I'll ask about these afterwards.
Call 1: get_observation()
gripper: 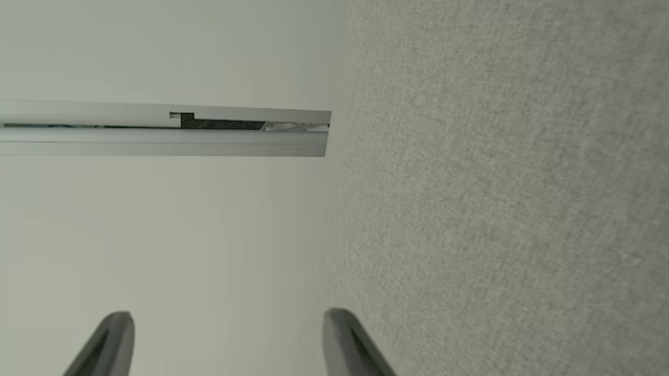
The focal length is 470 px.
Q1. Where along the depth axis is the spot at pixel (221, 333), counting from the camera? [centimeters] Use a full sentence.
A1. The distance between the lens and the spot at pixel (221, 333) is 71.0cm.

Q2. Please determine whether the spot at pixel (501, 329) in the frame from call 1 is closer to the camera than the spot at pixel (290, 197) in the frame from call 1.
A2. Yes

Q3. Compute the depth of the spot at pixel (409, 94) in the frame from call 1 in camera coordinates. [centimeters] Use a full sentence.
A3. The depth of the spot at pixel (409, 94) in the frame from call 1 is 26.2cm.

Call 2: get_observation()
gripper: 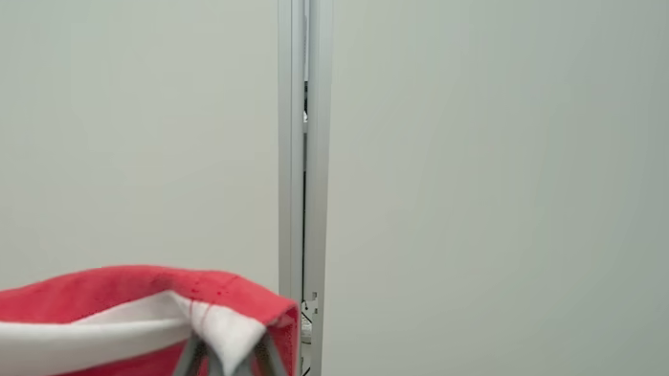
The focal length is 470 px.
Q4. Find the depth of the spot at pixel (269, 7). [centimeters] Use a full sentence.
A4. From where the picture was taken, the spot at pixel (269, 7) is about 69.4cm away.

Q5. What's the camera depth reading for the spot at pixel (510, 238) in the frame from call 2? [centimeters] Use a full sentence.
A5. The camera sees the spot at pixel (510, 238) in the frame from call 2 at a depth of 70.4cm.

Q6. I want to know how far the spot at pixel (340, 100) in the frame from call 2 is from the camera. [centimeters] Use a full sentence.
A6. From where the picture was taken, the spot at pixel (340, 100) in the frame from call 2 is about 70.6cm away.

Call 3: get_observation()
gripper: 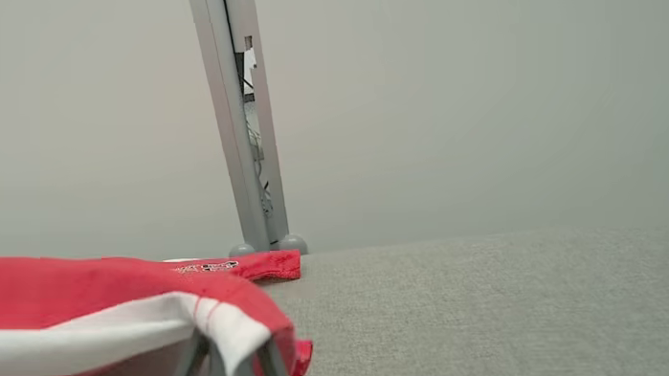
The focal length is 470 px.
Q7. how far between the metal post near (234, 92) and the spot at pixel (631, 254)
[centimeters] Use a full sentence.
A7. A string stretched from the metal post near (234, 92) to the spot at pixel (631, 254) would measure 42.2cm.

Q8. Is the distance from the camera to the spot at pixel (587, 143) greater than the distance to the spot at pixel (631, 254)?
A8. Yes

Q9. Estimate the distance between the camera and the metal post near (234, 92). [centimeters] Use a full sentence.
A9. The distance between the lens and the metal post near (234, 92) is 58.5cm.

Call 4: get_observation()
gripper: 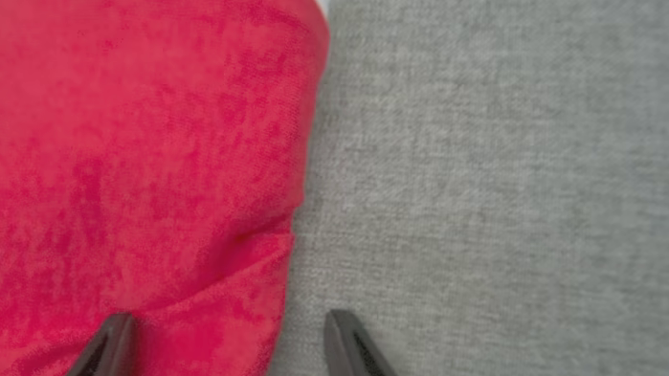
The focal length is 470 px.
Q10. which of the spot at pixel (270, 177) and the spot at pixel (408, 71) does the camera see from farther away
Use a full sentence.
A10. From the camera's viewpoint, the farther of the spot at pixel (270, 177) and the spot at pixel (408, 71) is the spot at pixel (408, 71).

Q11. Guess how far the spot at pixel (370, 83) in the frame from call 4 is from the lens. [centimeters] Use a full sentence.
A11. The distance between the lens and the spot at pixel (370, 83) in the frame from call 4 is 11.6cm.

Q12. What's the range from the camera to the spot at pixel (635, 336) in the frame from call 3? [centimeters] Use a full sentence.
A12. The estimated depth of the spot at pixel (635, 336) in the frame from call 3 from the camera is 26.1cm.

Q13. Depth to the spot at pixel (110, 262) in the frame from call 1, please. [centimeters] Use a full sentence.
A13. The distance from the camera to the spot at pixel (110, 262) in the frame from call 1 is 61.4cm.

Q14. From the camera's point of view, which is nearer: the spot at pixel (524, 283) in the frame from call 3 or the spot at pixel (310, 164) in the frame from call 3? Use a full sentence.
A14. For the spot at pixel (524, 283) in the frame from call 3 versus the spot at pixel (310, 164) in the frame from call 3, closer to the camera is the spot at pixel (524, 283) in the frame from call 3.

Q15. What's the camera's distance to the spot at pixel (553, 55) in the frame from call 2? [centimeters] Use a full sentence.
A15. The distance from the camera to the spot at pixel (553, 55) in the frame from call 2 comes out to 68.8cm.

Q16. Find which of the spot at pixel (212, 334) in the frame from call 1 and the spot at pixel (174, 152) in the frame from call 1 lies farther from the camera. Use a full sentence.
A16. In terms of distance to the camera, between the spot at pixel (212, 334) in the frame from call 1 and the spot at pixel (174, 152) in the frame from call 1 the larger belongs to the spot at pixel (212, 334) in the frame from call 1.

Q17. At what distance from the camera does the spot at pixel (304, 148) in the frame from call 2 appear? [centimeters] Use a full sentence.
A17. The spot at pixel (304, 148) in the frame from call 2 sits 71.7cm from the camera.

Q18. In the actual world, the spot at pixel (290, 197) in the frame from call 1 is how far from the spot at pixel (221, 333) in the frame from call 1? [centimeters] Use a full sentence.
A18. The spot at pixel (290, 197) in the frame from call 1 and the spot at pixel (221, 333) in the frame from call 1 are 24.4cm apart.

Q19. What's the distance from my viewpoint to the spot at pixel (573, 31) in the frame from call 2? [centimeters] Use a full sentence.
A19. In camera coordinates, the spot at pixel (573, 31) in the frame from call 2 has a depth of 68.4cm.

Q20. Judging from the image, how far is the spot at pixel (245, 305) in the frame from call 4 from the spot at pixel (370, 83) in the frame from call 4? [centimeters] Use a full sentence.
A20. The distance separating the spot at pixel (245, 305) in the frame from call 4 and the spot at pixel (370, 83) in the frame from call 4 is roughly 5.8cm.

